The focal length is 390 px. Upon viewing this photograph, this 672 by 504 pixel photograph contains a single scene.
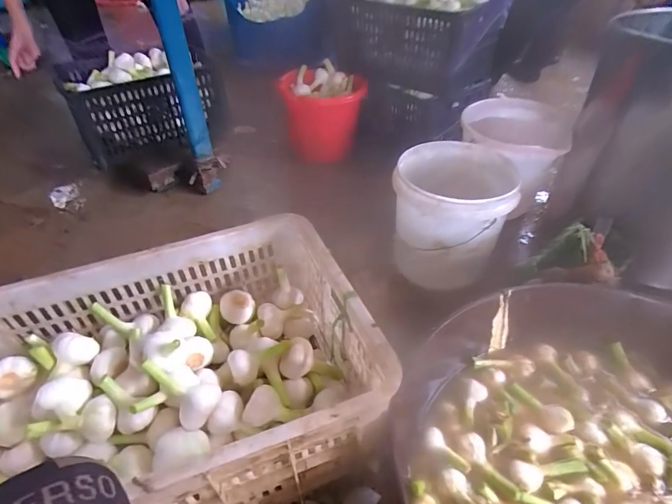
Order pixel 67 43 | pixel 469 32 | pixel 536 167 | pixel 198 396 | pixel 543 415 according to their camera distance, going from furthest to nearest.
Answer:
pixel 67 43
pixel 469 32
pixel 536 167
pixel 543 415
pixel 198 396

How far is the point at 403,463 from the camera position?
51.3 centimetres

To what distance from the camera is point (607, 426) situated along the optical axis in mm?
532

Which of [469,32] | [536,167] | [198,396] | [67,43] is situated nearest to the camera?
[198,396]

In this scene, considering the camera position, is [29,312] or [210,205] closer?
[29,312]

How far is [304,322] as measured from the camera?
2.193ft

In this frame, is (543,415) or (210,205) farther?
(210,205)

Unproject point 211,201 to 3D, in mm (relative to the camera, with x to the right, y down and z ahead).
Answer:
(-373, -152, 1155)

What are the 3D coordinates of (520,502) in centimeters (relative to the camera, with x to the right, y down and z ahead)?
(22.4, 30.5, 47.0)

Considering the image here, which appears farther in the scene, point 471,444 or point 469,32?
point 469,32

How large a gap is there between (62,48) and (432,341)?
1.475 m

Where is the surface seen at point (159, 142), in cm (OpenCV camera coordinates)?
(-53.9, -33.6, 118.4)

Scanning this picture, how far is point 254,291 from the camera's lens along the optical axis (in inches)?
27.50

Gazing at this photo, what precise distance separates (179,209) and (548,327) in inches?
39.09

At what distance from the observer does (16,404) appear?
529mm

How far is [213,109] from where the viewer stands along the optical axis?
1.267m

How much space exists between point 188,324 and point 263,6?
1623mm

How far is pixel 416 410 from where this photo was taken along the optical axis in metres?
0.572

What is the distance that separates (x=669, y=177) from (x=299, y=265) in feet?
2.440

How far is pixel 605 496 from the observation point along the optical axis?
1.559 ft

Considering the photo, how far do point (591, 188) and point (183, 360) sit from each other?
3.336 ft

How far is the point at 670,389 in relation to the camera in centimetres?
55.8

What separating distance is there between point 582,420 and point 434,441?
0.211m
